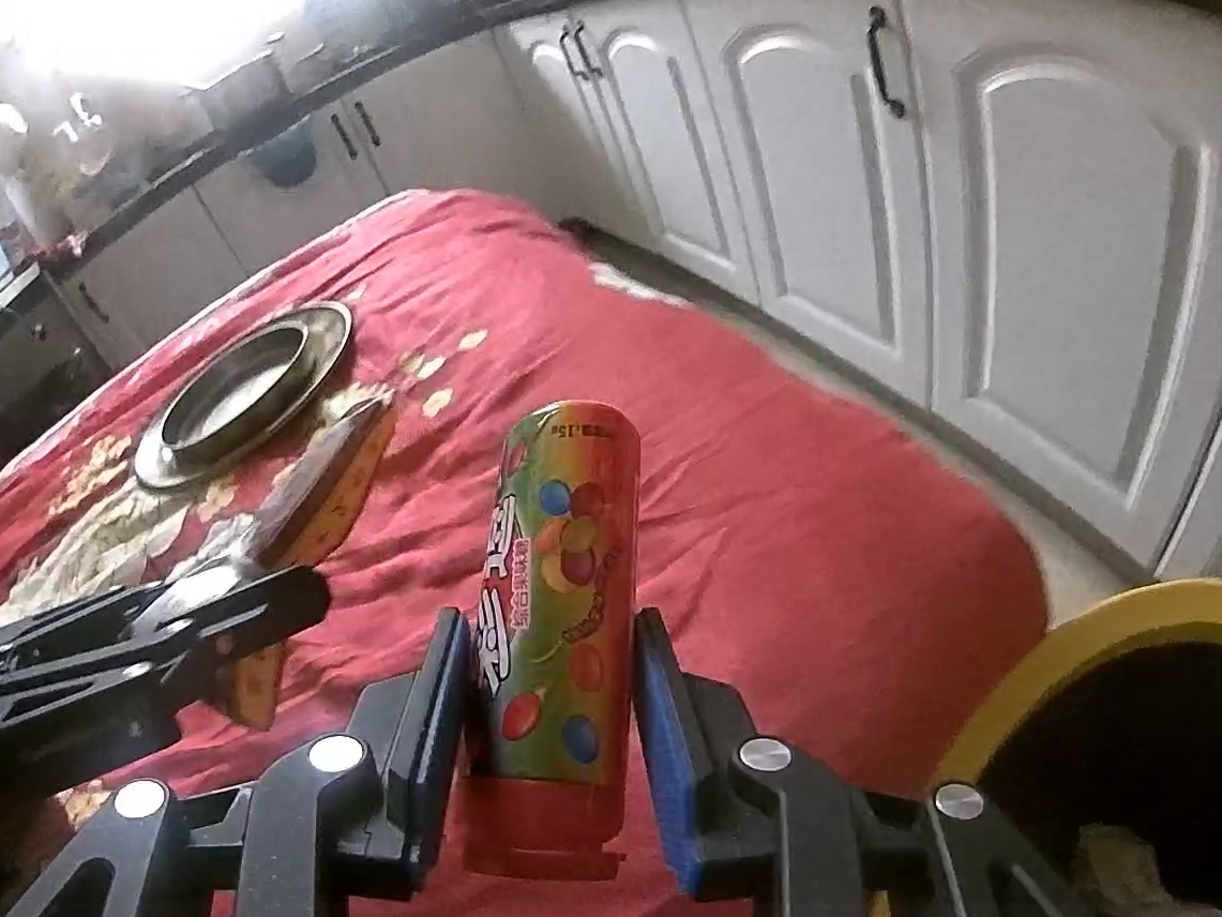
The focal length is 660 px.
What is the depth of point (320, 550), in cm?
20.6
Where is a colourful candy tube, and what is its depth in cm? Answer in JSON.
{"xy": [560, 609], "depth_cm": 11.0}
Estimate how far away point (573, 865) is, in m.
0.09
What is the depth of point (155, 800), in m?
0.07
